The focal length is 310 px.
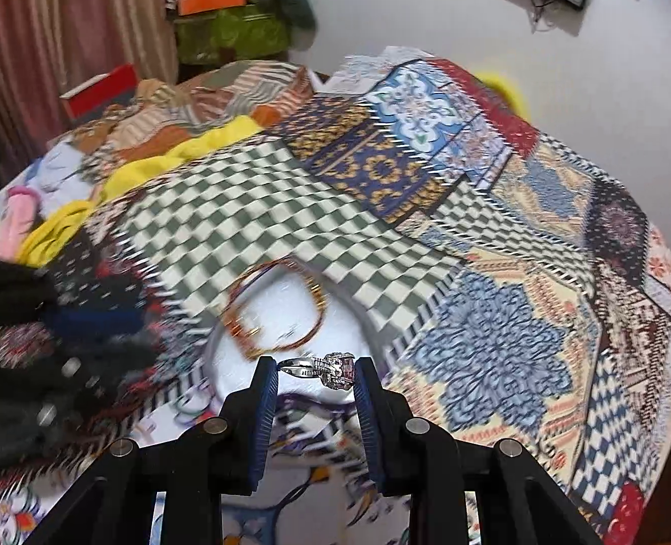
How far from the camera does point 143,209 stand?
0.244 meters

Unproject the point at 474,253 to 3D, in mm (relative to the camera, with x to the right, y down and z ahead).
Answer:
(134, -20, 279)

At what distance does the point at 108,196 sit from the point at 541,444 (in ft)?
1.703

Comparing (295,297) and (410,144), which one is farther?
(410,144)

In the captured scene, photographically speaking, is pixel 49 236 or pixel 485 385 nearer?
pixel 485 385

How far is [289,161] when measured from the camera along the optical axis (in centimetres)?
32.3

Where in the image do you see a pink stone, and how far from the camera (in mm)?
(347,370), 128 mm

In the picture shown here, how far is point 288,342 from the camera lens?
17.9 centimetres

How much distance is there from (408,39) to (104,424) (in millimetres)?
1462

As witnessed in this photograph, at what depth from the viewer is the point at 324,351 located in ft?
0.586

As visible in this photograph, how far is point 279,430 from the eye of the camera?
0.166 meters

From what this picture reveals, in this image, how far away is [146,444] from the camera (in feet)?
0.441

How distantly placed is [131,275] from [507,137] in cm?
57.4

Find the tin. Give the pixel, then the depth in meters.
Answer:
(237,359), 0.166 meters

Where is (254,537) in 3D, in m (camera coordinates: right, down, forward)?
(-0.034, 0.121, 0.101)

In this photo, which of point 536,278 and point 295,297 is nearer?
point 295,297

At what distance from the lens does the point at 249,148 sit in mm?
308

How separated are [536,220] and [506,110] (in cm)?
26.9

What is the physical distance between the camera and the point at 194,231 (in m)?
0.236
